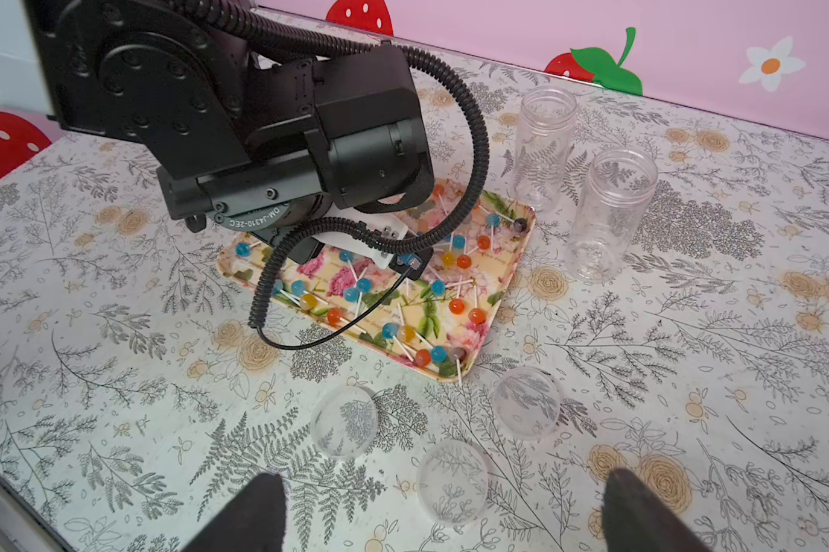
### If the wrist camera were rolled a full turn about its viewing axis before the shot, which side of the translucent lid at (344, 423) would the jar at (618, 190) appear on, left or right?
right

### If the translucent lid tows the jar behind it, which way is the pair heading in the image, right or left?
left

